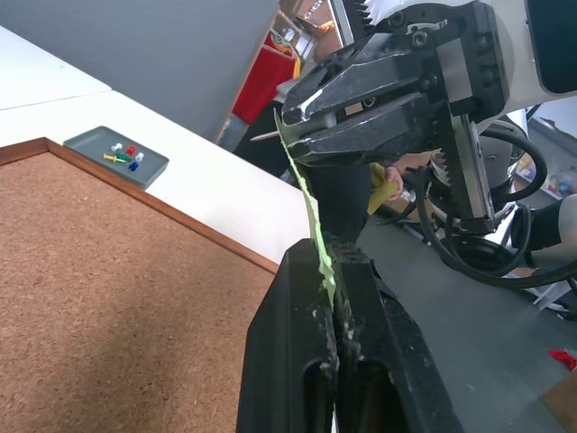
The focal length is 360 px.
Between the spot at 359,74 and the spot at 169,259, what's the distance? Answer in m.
0.234 m
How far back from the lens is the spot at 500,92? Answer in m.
0.132 m
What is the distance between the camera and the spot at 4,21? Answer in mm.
640 mm
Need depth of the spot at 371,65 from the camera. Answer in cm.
11.1 cm
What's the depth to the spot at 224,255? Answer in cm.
33.9 cm
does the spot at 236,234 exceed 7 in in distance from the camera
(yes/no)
yes
